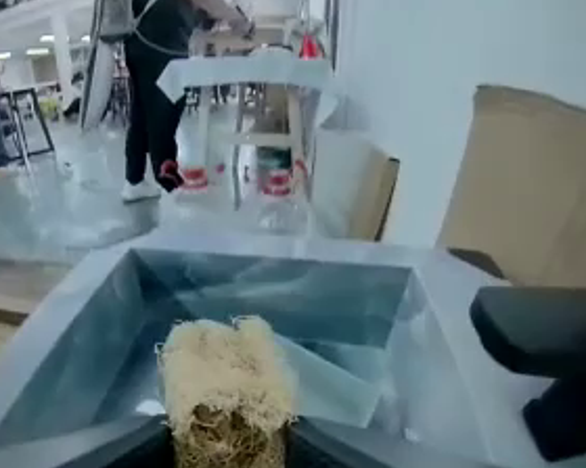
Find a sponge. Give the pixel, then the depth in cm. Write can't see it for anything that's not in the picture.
(224, 414), 9cm
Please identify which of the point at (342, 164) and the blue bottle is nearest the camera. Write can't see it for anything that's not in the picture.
can't see it
